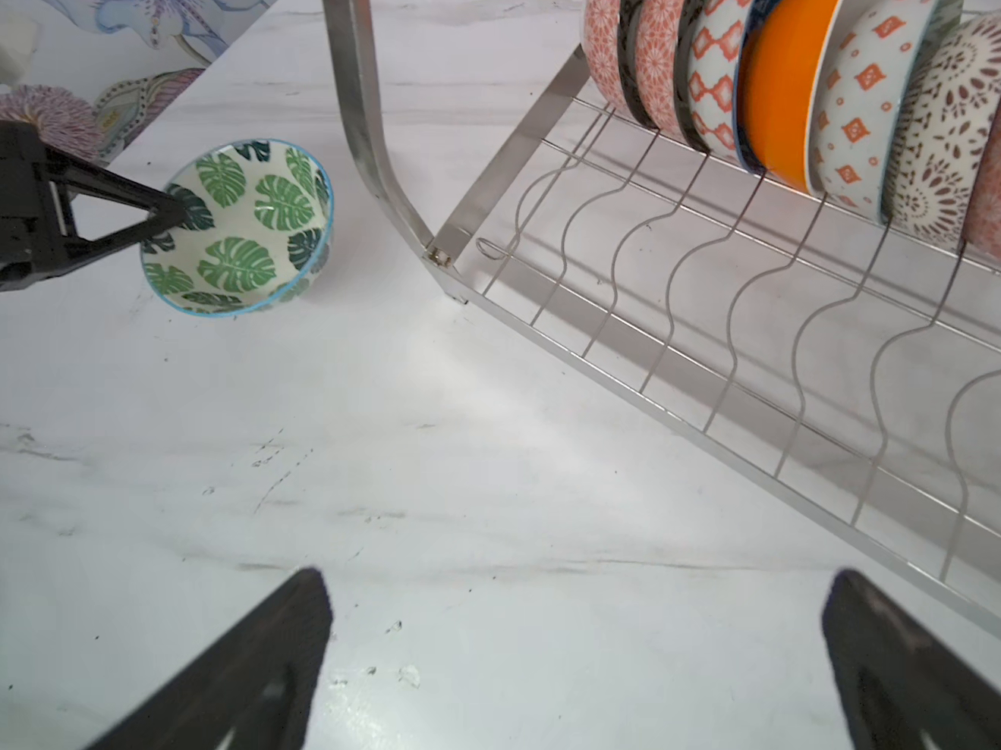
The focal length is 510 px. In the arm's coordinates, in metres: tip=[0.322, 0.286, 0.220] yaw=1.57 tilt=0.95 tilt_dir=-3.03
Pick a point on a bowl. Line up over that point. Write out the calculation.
Bowl: at (243, 258)
Spot straight below the gripper: (634, 601)
Offset right in the image: about -0.260 m
Offset up in the image: about 0.194 m
Image right, in the arm's axes = (cos(yaw), sin(yaw)) = (cos(1.57), sin(1.57)) = (0.001, 1.000)
Image up, in the arm's axes = (-sin(yaw), cos(yaw)) = (-1.000, 0.001)
Move = offset right * image right + offset up * image up = -0.260 * (0.001, 1.000) + 0.194 * (-1.000, 0.001) = (-0.194, -0.260) m
New position = tip + move = (0.322, 0.286) + (-0.194, -0.260) = (0.128, 0.026) m
Distance to move = sqrt((-0.194)^2 + (-0.260)^2) = 0.324 m
Lined up to begin with (within 0.02 m)? 0.324 >= 0.02, so no
